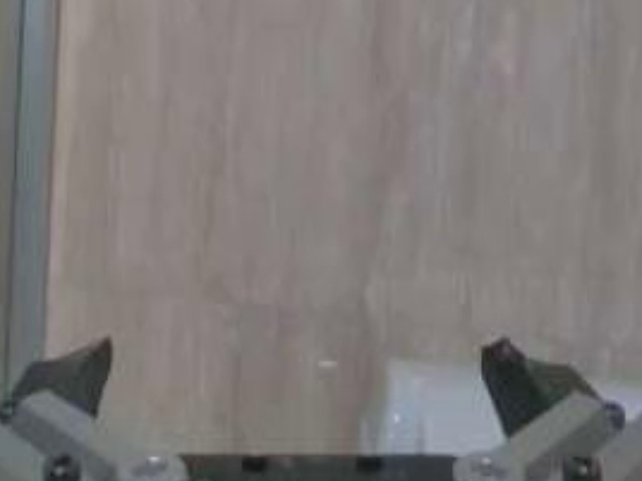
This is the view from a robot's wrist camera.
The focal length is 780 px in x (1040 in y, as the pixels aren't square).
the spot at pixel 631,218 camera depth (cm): 88.2
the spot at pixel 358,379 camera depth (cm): 88.3
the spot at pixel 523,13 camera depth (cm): 85.4
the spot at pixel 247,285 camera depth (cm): 87.0
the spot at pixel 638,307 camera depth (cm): 89.0
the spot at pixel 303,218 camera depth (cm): 86.7
